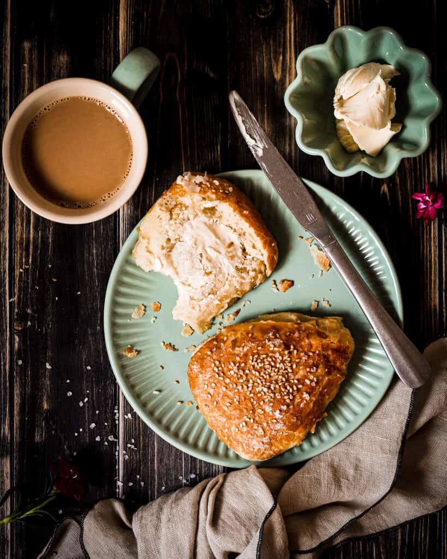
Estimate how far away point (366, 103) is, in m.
0.456
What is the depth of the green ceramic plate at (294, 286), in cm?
50.8
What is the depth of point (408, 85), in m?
0.471
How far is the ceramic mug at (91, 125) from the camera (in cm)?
47.3
